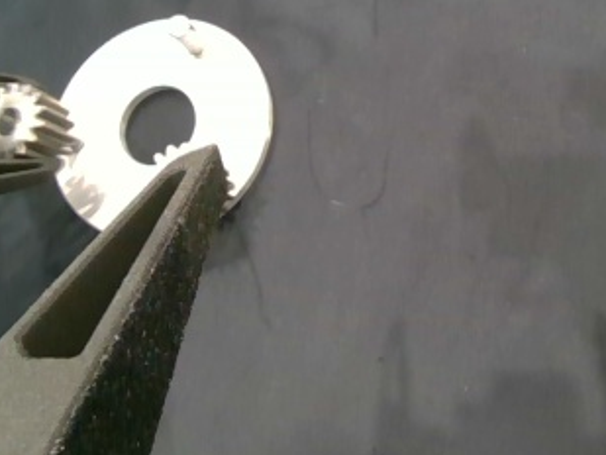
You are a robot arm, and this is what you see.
- Let me know the depth of point [422, 155]. In centimeters, please. Just the number.
= 34.8
- i need the depth for point [40, 230]
In centimeters, please. Just the number.
= 41.6
- Along the camera's viewing axis, how much farther is point [234, 28] than point [534, 269] (centimeters)? Just the number.
= 8.5
- In this image, is point [128, 442] over 3.7 centimetres away from the camera?
= yes
